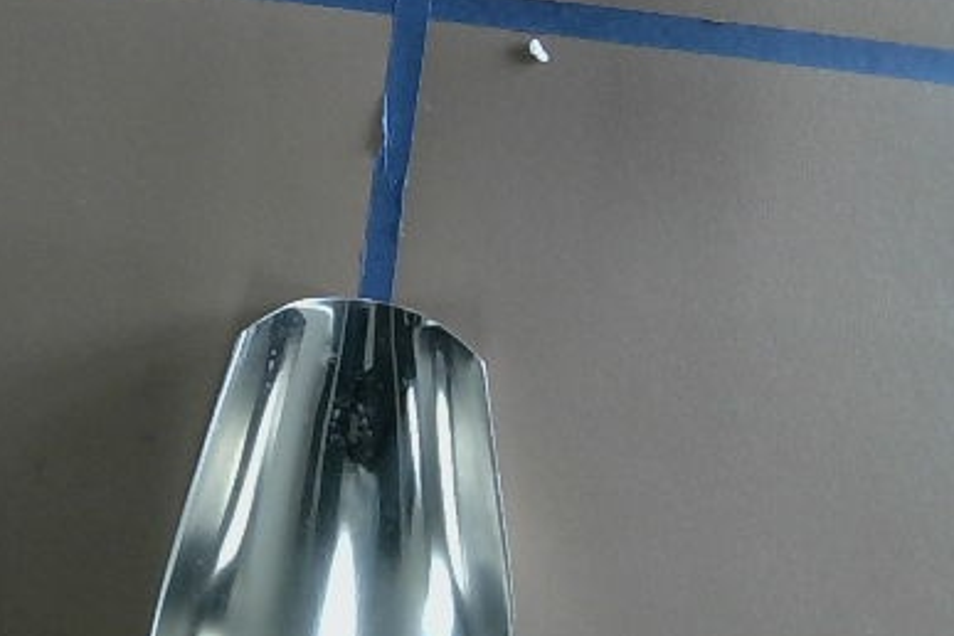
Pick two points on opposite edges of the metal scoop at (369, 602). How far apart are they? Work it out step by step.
Actual size ≈ 9.6 cm
Edges: (159, 602), (509, 602)
Apparent size = 509 - 159 = 350 px
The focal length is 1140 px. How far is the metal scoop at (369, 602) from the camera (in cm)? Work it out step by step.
Distance from the camera = focal length × actual size / apparent size = 1140 × 9.6 / 350 = 31.3 cm
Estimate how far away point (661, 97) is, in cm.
33.5
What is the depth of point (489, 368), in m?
0.337
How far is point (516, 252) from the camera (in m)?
0.336
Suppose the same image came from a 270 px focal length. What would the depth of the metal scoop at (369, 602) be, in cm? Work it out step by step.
Distance from the camera = focal length × actual size / apparent size = 270 × 9.6 / 350 = 7.4 cm
